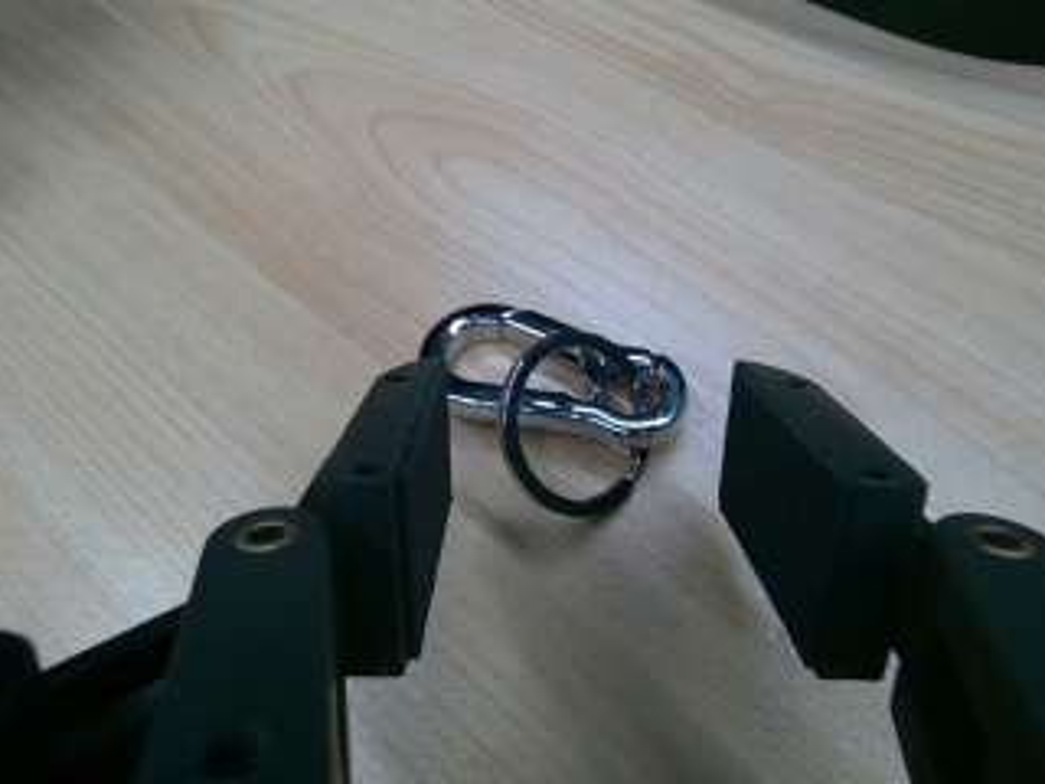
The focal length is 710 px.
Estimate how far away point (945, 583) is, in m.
0.063
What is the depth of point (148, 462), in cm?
13.0
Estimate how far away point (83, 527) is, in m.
0.125
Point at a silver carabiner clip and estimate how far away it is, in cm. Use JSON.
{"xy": [612, 367], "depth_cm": 12.2}
